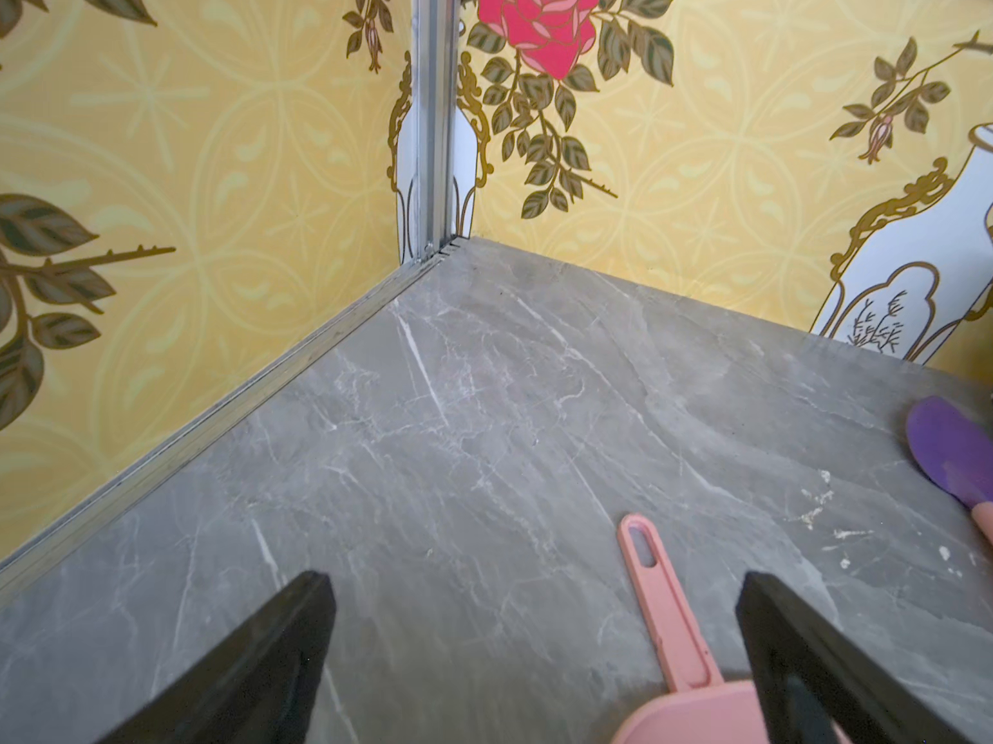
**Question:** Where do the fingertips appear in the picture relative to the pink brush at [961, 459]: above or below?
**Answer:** below

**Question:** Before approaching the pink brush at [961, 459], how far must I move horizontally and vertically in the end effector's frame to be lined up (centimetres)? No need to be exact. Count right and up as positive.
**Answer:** [32, -12]

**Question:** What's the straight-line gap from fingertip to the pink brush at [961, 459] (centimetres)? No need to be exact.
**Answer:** 39

